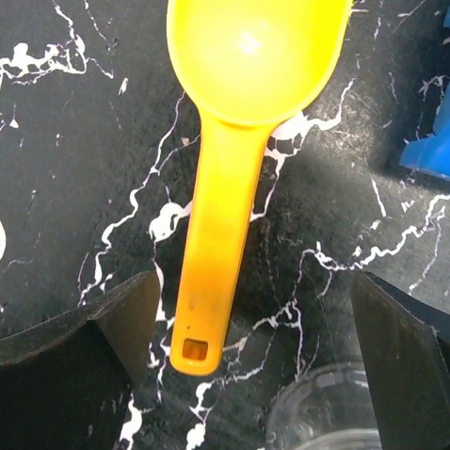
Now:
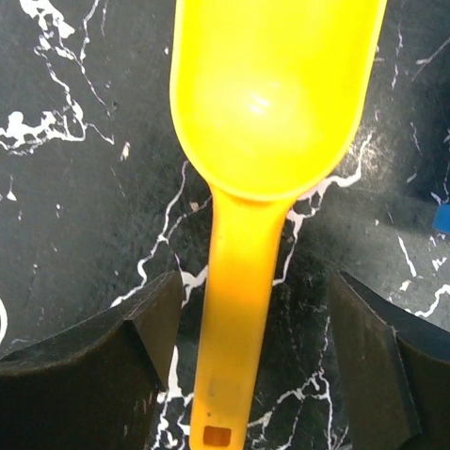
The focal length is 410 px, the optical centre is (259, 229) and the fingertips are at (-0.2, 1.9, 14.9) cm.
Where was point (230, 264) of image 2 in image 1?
[213, 185]
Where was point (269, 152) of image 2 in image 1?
[255, 83]
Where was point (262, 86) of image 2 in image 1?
[251, 25]
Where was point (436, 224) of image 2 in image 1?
[402, 160]
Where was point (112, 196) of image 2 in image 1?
[109, 128]
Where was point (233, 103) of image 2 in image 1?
[224, 37]
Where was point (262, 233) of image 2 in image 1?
[245, 156]
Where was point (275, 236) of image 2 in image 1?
[256, 161]
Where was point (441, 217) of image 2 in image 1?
[406, 152]
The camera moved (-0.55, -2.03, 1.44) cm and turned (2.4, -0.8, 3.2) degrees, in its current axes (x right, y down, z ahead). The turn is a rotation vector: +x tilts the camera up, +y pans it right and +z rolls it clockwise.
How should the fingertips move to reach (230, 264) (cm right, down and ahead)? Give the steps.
Same point in image 1: (213, 185)
Lens distortion: small
With the camera's turn undone = (213, 185) rotated by (-2.4, 0.8, -3.2) degrees = (217, 205)
Parallax in y = 205 - 264 = -59 px
Pixels from centre = 205 - 229 = -24 px
Depth = (focal length * move down - pixels from centre * move ahead) / parallax = (410 * (-2.03) - (-24) * 1.44) / (-59) = (-832.3 - (-34.56)) / (-59) = -797.74 / (-59) = 13.5 cm
Right of the camera = (x - centre x) * depth / focal length = (230 - 259) * 13.5 / 410 = -1.0 cm
Down from the camera = (y - centre y) * depth / focal length = (264 - 229) * 13.5 / 410 = 1.2 cm
Offset = (right, down, depth) - fingertips = (-1.0, 1.2, 13.5) - (-0.2, 1.9, 14.9) = (-0.8, -0.7, -1.4) cm
Between the fingers? maybe
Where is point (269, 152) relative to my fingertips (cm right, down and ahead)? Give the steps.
Same point in image 1: (255, 83)
Lens distortion: small
With the camera's turn undone = (255, 83) rotated by (-2.4, 0.8, -3.2) degrees = (253, 102)
Parallax in y = 102 - 152 = -50 px
Pixels from centre = 102 - 229 = -127 px
Depth = (focal length * move down - pixels from centre * move ahead) / parallax = (410 * (-2.03) - (-127) * 1.44) / (-50) = (-832.3 - (-182.88)) / (-50) = -649.42 / (-50) = 13.0 cm
Right of the camera = (x - centre x) * depth / focal length = (269 - 259) * 13.0 / 410 = 0.3 cm
Down from the camera = (y - centre y) * depth / focal length = (152 - 229) * 13.0 / 410 = -2.4 cm
Offset = (right, down, depth) - fingertips = (0.3, -2.4, 13.0) - (-0.2, 1.9, 14.9) = (0.5, -4.3, -1.9) cm
Between the fingers? no
